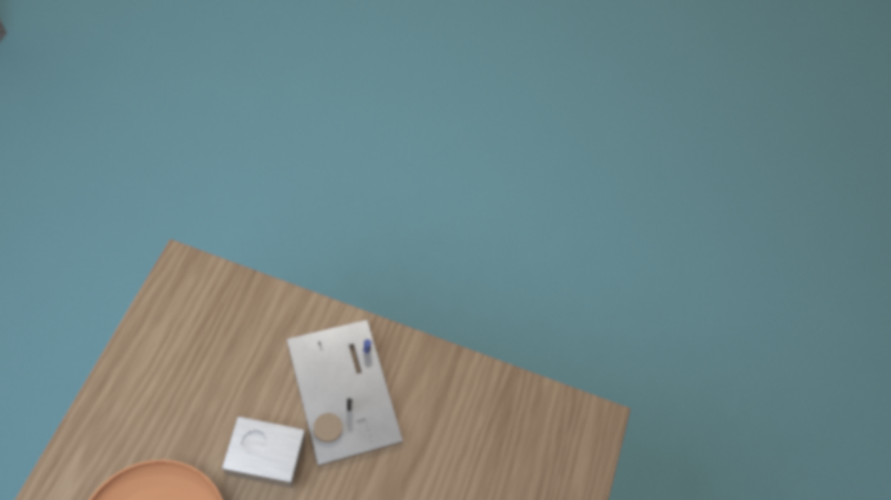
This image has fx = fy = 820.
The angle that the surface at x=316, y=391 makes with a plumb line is 90 degrees.
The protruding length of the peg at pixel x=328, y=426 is 9 millimetres.
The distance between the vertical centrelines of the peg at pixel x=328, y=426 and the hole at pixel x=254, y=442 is 102 millimetres.
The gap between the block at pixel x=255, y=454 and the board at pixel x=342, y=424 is 8 millimetres.
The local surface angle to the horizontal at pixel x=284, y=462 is 0 degrees.
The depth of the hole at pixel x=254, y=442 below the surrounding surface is 5 millimetres.
